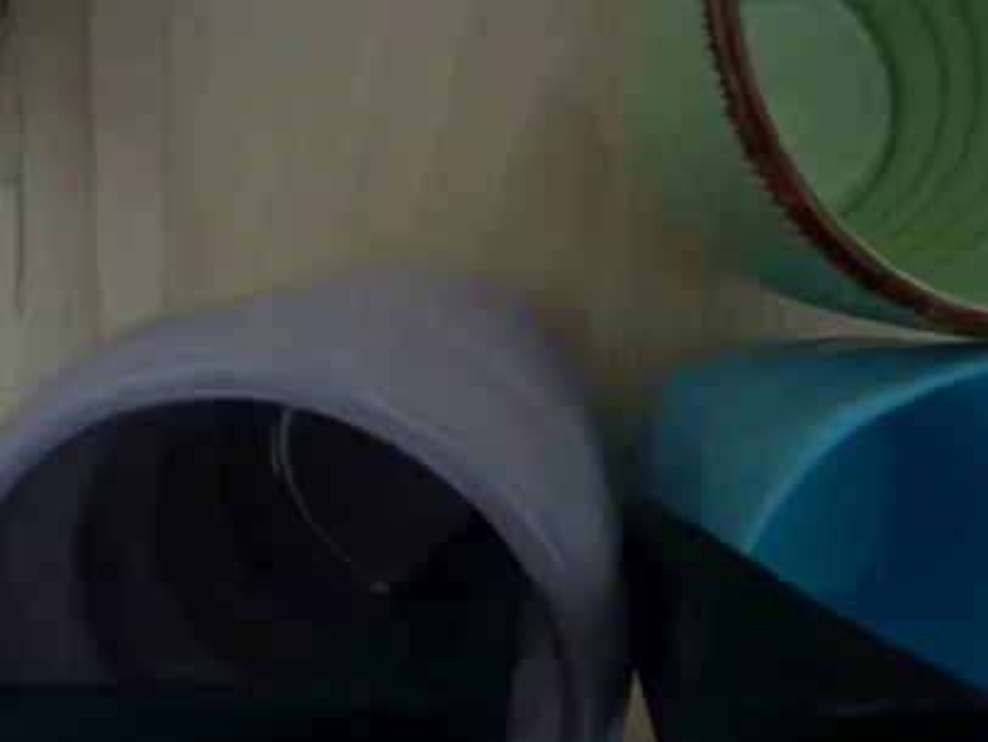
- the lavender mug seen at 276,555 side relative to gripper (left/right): left
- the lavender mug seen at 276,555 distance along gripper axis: 4.1 centimeters
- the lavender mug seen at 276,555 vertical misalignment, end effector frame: down 2.7 centimeters
